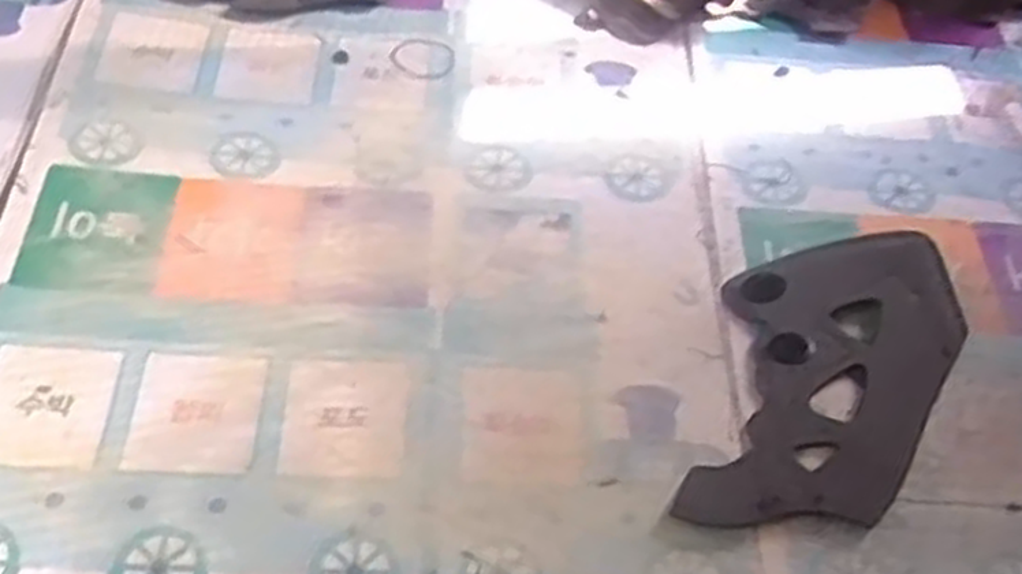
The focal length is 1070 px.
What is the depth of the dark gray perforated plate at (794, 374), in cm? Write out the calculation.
Opposite edges: (930, 238), (671, 515)
Real size ≈ 19.7 cm
Apparent size = sqrt((930 - 671)^2 + (515 - 238)^2) = 379 px
Depth = focal length * real size / apparent size = 1070 * 19.7 / 379 = 55.6 cm
